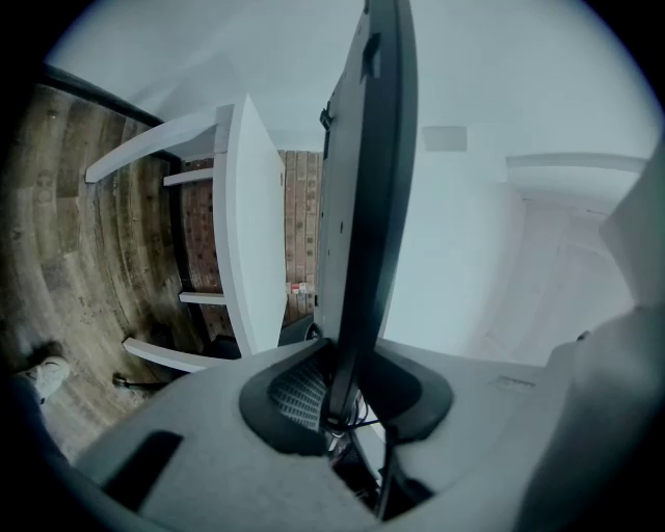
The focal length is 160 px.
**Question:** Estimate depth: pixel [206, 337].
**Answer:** 1.070 meters from the camera.

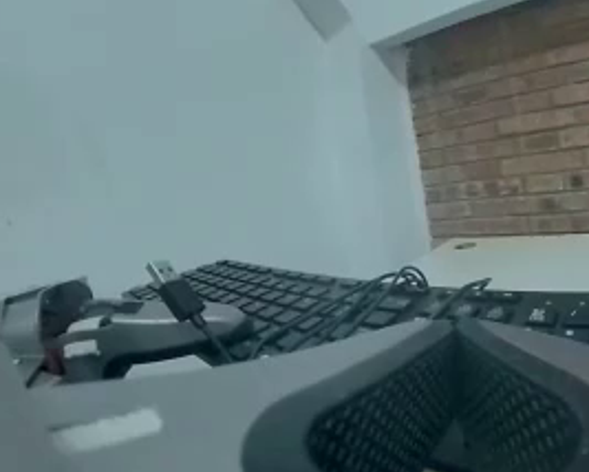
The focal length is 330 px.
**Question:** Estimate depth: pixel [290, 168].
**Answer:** 1.084 meters from the camera.

